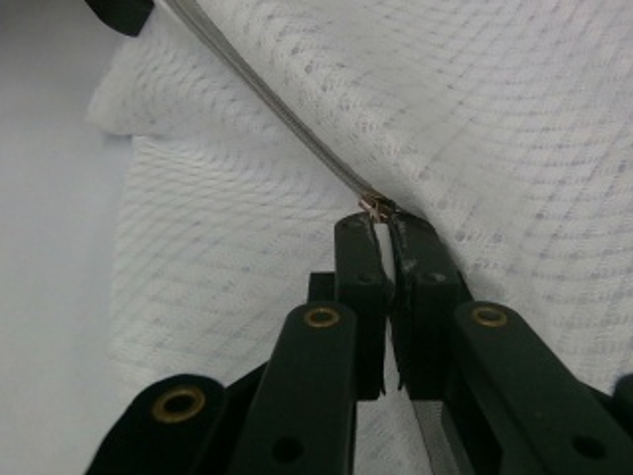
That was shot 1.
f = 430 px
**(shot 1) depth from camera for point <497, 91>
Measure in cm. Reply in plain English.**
Relative to the camera, point <497, 91> sits at a depth of 14.5 cm.

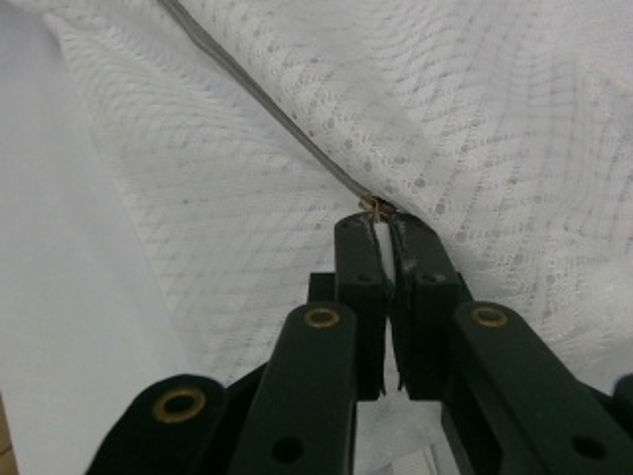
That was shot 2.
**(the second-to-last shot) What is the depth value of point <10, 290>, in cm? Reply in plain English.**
From the lens, point <10, 290> is about 18.3 cm away.

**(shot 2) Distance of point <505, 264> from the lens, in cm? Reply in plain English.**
The depth at point <505, 264> is 9.5 cm.

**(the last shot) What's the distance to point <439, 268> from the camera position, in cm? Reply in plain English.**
Point <439, 268> is at a depth of 7.8 cm.

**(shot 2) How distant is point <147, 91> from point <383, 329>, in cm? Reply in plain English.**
Point <147, 91> lies at a distance from point <383, 329> of about 14.6 cm.

